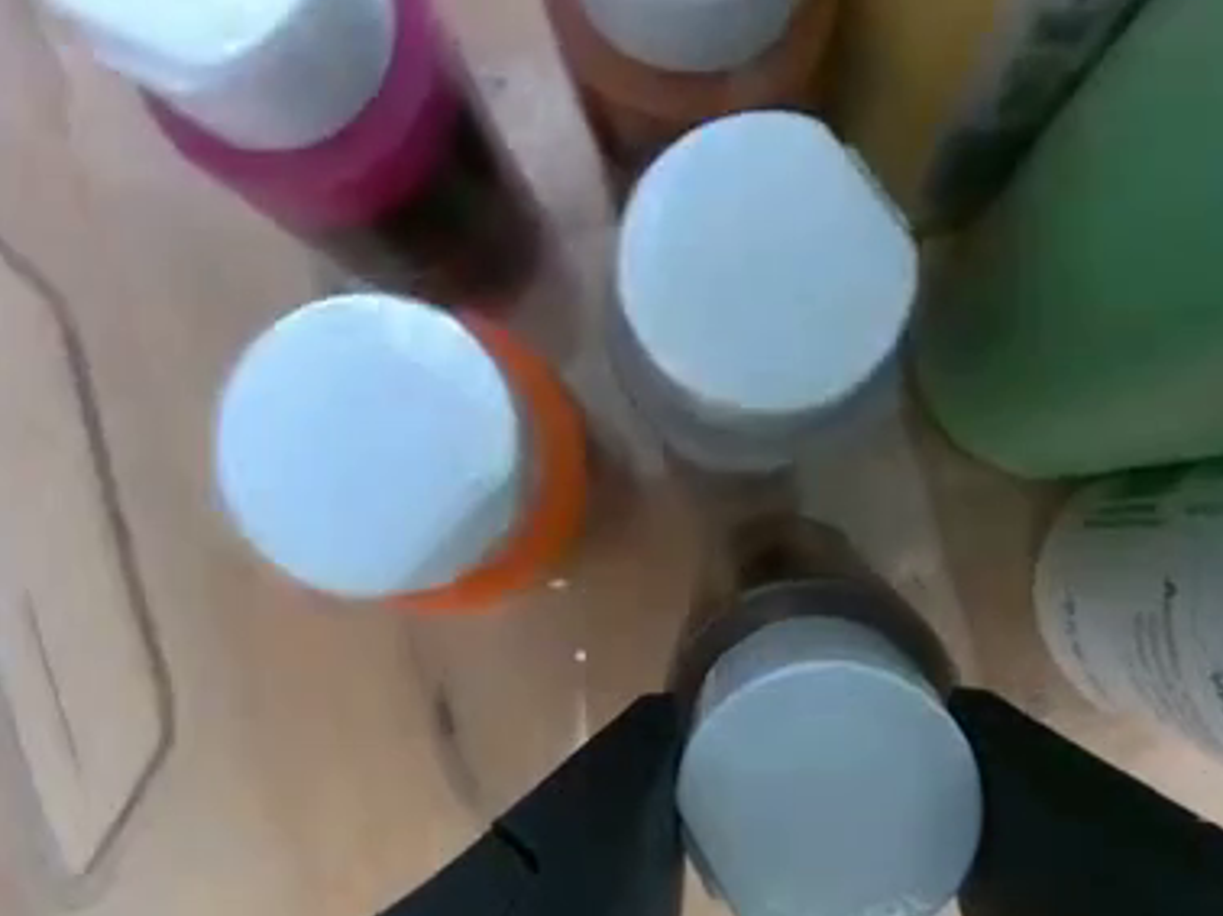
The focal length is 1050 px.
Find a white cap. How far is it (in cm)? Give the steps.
Pixel: (370, 448)
Opposite edges: (215, 446), (519, 446)
Apparent span = 519 - 215 = 304 px
True span ≈ 2.6 cm
Distance = focal length × true span / apparent span = 1050 × 2.6 / 304 = 9.0 cm
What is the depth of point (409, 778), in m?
0.196
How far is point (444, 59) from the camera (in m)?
0.120
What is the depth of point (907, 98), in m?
0.132
